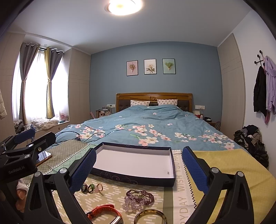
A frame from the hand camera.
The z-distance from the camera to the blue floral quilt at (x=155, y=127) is 3 ft.
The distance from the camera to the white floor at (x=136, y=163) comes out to 1 ft.
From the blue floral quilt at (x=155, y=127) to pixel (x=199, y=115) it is 6 ft.
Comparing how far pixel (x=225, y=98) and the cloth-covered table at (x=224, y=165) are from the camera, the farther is pixel (x=225, y=98).
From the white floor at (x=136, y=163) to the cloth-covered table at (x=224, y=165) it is 1 ft.
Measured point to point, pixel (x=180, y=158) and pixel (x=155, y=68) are 8 ft apart.
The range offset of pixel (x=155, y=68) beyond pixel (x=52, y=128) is 2 ft.
